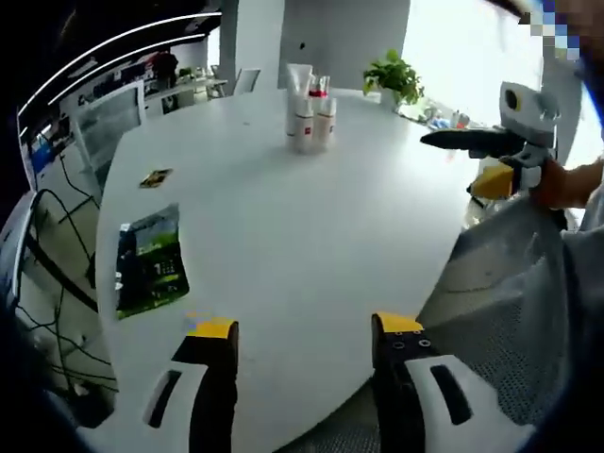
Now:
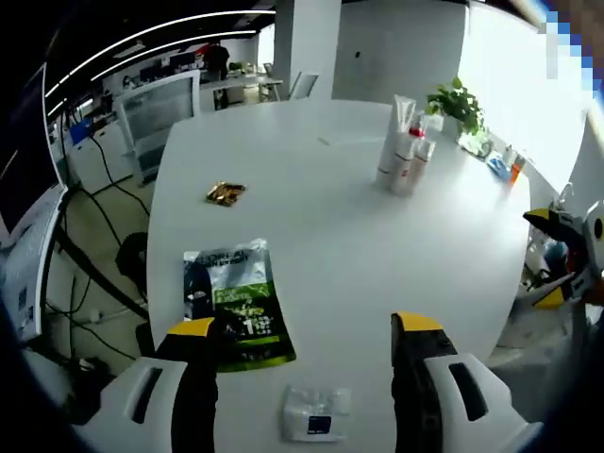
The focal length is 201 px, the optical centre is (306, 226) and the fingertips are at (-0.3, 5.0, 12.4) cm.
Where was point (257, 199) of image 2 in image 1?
[179, 177]
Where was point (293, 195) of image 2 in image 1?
[209, 169]
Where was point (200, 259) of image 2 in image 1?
[132, 227]
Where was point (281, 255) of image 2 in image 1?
[194, 216]
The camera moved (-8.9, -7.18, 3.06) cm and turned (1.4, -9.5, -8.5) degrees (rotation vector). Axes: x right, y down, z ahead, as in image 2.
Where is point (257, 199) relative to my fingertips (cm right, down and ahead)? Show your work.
In image 1: (179, 177)
Lens distortion: too large to triangulate
Depth by eye ≈ 32.5 cm
Right of the camera ≈ -8.1 cm
Down from the camera ≈ -4.5 cm
Offset = (right, down, depth) − fingertips = (-8.1, -4.5, 32.5) − (-0.3, 5.0, 12.4) = (-7.8, -9.5, 20.1) cm
Between the fingers? no
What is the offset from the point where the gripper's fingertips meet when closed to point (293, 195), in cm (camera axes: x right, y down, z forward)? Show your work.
In image 1: (209, 169)
Lens distortion: too large to triangulate
Depth by eye ≈ 33.8 cm
Right of the camera = (x − centre x) × depth / focal length = (293 − 306) × 33.8 / 201 = -2.2 cm
Down from the camera = (y − centre y) × depth / focal length = (195 − 226) × 33.8 / 201 = -5.2 cm
Offset = (right, down, depth) − fingertips = (-2.2, -5.2, 33.8) − (-0.3, 5.0, 12.4) = (-1.9, -10.2, 21.4) cm
Between the fingers? no
